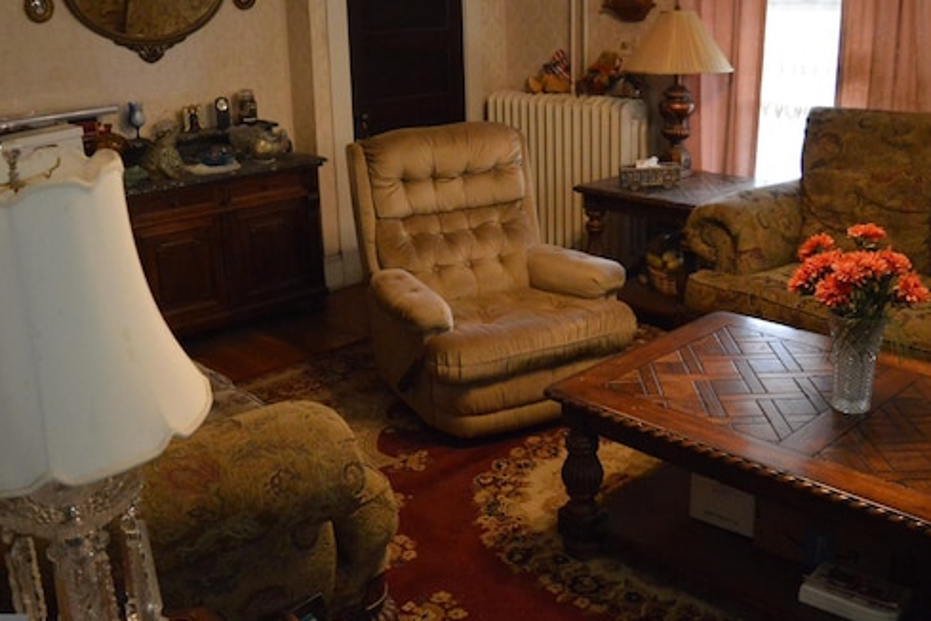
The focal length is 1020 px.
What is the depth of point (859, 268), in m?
2.457
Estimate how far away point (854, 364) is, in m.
2.510
